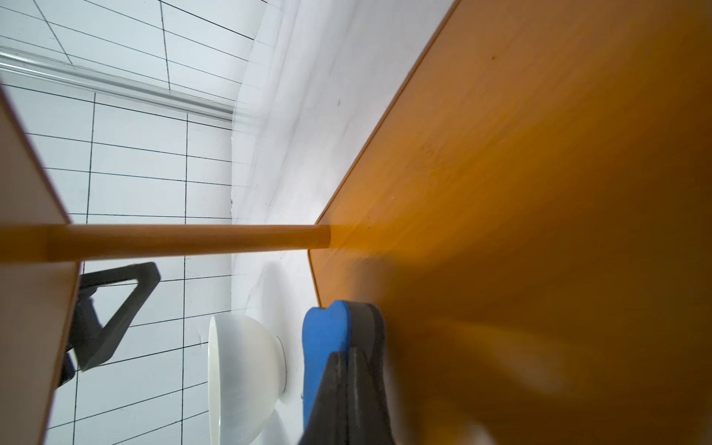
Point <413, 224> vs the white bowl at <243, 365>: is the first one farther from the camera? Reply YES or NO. NO
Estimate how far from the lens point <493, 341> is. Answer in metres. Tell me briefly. 0.082 m.
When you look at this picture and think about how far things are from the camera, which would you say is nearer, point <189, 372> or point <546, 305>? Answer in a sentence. The closer one is point <546, 305>.
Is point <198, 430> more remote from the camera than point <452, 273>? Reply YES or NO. YES
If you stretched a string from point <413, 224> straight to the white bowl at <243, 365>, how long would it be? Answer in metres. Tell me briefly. roughly 0.199 m
